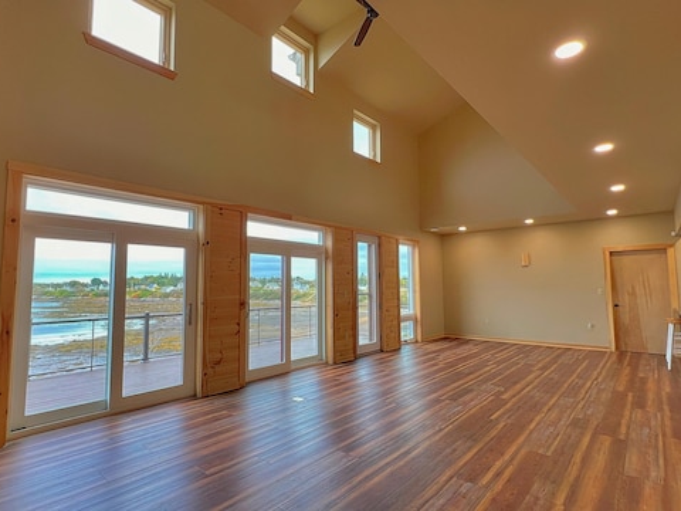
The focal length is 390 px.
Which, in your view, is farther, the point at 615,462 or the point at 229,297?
the point at 229,297

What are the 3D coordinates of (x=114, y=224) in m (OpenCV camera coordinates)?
(-2.22, -0.30, 3.86)

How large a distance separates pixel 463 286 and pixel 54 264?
298 inches

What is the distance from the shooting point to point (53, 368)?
11.5 feet

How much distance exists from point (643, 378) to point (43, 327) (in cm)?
680

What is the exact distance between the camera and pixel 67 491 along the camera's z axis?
243 cm

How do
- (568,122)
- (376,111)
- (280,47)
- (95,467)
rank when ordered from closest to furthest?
(95,467)
(568,122)
(280,47)
(376,111)

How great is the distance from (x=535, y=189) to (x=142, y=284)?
6533 mm

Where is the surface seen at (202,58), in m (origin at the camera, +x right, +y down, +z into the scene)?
(-1.58, -2.25, 4.51)

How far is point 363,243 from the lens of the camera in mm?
7088

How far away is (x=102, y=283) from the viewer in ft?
12.5

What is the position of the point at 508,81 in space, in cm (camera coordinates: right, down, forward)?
(116, -120, 270)

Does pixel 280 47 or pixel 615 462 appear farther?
pixel 280 47

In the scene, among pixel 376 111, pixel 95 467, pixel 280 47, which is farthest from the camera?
pixel 376 111

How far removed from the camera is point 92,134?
3633mm

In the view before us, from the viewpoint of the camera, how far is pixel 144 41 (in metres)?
4.15

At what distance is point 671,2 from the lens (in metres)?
1.94

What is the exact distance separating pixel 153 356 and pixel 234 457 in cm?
180

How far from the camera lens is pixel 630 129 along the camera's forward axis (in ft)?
11.4

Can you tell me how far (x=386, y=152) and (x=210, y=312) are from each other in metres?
4.75

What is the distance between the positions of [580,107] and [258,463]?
3594 mm

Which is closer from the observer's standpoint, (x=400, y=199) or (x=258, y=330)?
(x=258, y=330)

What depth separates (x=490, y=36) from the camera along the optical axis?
219cm
